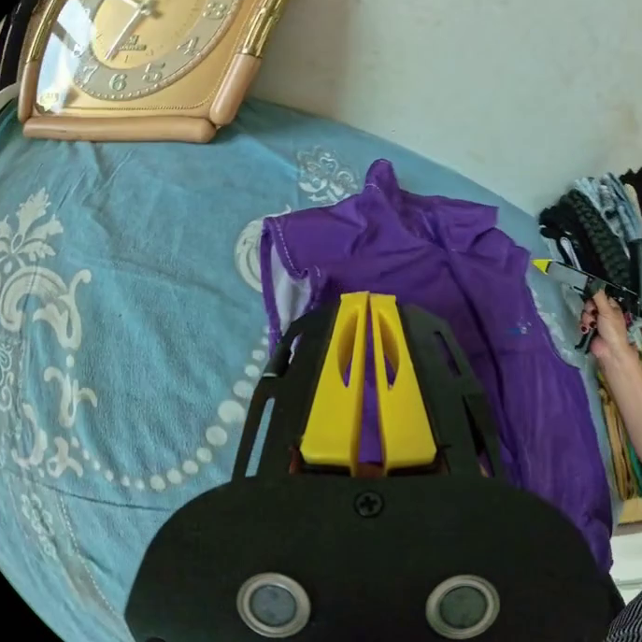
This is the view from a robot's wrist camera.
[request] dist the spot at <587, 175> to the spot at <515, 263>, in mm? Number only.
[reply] 628
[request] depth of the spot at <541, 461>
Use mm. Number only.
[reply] 257
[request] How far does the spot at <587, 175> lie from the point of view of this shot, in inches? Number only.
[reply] 18.9
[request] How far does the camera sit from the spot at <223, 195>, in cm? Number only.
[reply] 27.9
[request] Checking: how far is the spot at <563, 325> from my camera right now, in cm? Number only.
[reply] 46.3
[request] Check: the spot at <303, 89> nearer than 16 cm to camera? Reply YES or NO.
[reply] NO
